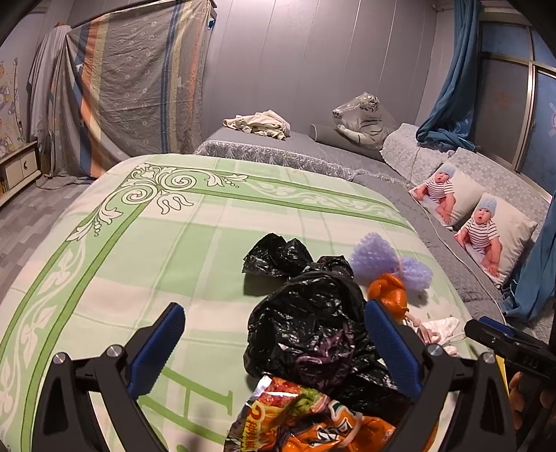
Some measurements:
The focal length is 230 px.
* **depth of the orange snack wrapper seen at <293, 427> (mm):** 106
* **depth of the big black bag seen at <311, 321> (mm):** 139
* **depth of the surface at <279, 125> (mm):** 1610
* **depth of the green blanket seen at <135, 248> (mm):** 242
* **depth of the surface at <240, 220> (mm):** 338
